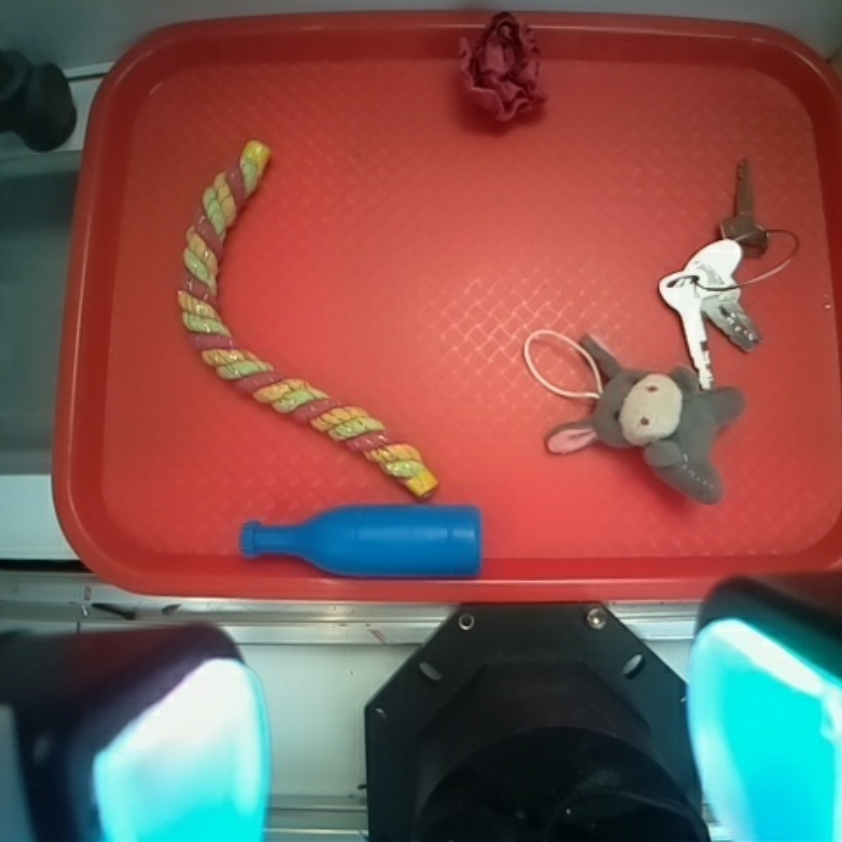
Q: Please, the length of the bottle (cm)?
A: ~10.9 centimeters
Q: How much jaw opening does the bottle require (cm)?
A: ~3.2 centimeters
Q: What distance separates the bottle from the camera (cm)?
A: ~25.4 centimeters
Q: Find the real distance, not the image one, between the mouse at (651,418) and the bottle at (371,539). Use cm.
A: ~13.5 centimeters
